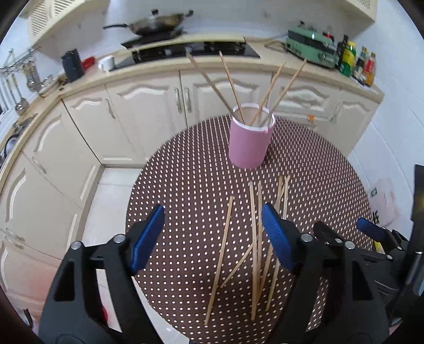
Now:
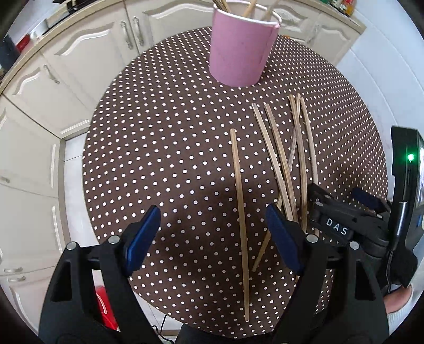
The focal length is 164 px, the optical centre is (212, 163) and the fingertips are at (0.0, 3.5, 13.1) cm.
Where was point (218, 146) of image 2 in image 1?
[219, 206]
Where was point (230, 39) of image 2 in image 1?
[239, 139]
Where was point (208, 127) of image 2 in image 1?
[217, 193]
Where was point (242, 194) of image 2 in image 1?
[226, 236]
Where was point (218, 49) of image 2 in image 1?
[232, 144]
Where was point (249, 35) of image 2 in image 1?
[250, 137]
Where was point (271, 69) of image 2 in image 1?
[274, 155]
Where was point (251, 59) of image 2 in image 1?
[252, 152]
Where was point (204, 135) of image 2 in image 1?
[213, 197]
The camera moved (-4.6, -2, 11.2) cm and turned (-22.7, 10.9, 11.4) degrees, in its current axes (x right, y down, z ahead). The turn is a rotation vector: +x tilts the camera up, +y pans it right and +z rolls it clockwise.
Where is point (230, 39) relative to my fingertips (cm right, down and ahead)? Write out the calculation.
In image 1: (239, 139)
Lens distortion: too large to triangulate
Estimated depth ≈ 14.2 cm
Right of the camera ≈ 2.0 cm
Down from the camera ≈ -13.7 cm
Offset = (right, down, depth) - fingertips = (2.0, -13.7, 14.2) - (0.0, 3.5, 13.1) = (2.0, -17.2, 1.1) cm
Between the fingers? no
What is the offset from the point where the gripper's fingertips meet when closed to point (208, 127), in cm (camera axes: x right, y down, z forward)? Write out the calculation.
In image 1: (217, 193)
Lens distortion: small
Without the rotation = (217, 193) rotated by (22.7, -10.9, -11.4) degrees = (185, 129)
Parallax in x = 185 - 208 = -23 px
Pixels from centre = 185 - 212 = -27 px
Depth = (focal length * move right - pixels from centre * move ahead) / parallax = (164 * (-4.6) - (-27) * 11.2) / (-23) = (-754.4 - (-302.4)) / (-23) = -452 / (-23) = 19.7 cm
Right of the camera = (x - centre x) * depth / focal length = (208 - 212) * 19.7 / 164 = -0.5 cm
Down from the camera = (y - centre y) * depth / focal length = (127 - 163) * 19.7 / 164 = -4.3 cm
Offset = (right, down, depth) - fingertips = (-0.5, -4.3, 19.7) - (0.0, 3.5, 13.1) = (-0.5, -7.8, 6.6) cm
Between the fingers? no
